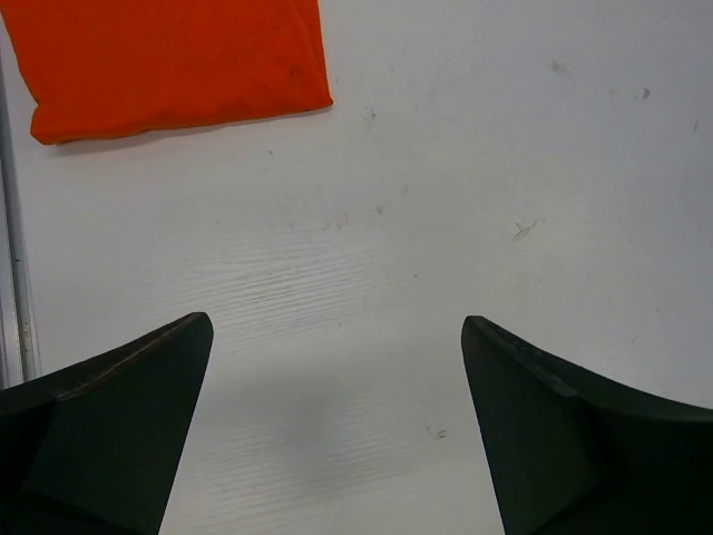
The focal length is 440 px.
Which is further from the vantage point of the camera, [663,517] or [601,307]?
[601,307]

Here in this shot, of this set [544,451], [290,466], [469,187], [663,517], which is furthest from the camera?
[469,187]

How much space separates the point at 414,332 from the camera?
14.14 inches

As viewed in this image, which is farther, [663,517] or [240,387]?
[240,387]

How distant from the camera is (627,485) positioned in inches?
2.56

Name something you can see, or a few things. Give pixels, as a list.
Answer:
- metal rail [16, 279]

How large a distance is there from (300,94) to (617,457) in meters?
0.35

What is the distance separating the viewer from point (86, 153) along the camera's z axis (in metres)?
0.34

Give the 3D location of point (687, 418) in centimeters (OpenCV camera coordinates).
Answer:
(4.6, 2.0, 5.8)

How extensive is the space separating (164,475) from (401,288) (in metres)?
0.27

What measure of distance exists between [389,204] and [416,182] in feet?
0.10

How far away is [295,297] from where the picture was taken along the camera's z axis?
35.0 cm

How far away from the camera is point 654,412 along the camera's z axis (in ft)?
0.22

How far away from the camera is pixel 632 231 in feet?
1.31

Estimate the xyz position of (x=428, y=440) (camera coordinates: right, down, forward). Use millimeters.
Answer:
(62, 134, 349)

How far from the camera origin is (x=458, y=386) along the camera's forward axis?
14.10 inches

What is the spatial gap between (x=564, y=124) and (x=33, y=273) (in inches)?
18.50

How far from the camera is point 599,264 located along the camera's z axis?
39.1 cm
